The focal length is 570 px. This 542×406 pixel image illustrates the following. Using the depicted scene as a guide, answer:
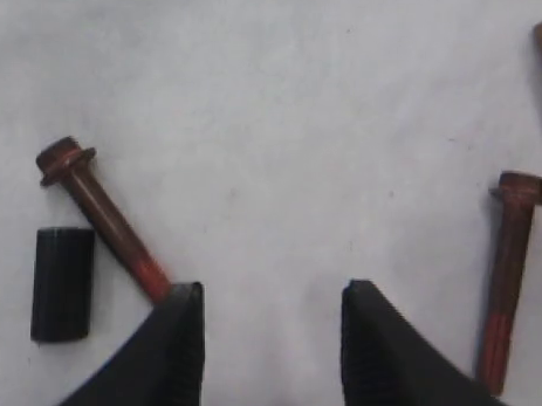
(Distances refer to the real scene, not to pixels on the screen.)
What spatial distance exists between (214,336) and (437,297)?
122mm

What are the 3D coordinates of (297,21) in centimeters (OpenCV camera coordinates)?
(1.0, -6.6, 20.1)

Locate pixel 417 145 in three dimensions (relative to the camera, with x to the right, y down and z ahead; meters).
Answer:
(0.053, -0.021, 0.205)

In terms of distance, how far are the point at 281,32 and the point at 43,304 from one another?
0.12m

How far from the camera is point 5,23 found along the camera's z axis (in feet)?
0.64

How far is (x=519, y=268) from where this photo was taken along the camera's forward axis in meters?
0.20

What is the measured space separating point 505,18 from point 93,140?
156 millimetres

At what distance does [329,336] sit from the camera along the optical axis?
8.08 inches

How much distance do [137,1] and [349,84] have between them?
0.08 metres

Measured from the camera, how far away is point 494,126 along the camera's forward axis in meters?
0.21

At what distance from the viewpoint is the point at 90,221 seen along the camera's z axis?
194 millimetres

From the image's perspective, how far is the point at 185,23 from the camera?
199 millimetres

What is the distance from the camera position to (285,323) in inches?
8.03

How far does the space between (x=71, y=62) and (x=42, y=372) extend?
0.11 metres

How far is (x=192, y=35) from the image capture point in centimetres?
19.9

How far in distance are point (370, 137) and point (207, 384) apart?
0.12 metres

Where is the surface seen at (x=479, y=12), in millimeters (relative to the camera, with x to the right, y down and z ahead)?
(77, -70, 205)

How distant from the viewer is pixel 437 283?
0.21 m
